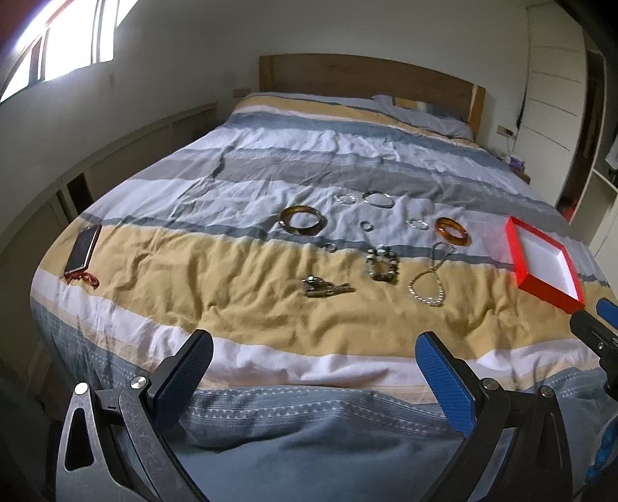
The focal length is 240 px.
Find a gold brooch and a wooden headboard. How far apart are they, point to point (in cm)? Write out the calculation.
Gold brooch: pixel (326, 289), depth ≈ 30.0 cm
Wooden headboard: pixel (363, 75), depth ≈ 136.9 cm
Offset in the image plane ≈ 150.0 cm
Depth offset = 136.9 − 30.0 = 106.9 cm
Distance = √(offset in the image plane² + depth offset²) = √(150.0² + 106.9²) = 184.2 cm
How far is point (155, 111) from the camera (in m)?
1.046
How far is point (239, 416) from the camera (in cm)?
16.9
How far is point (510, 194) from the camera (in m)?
0.623
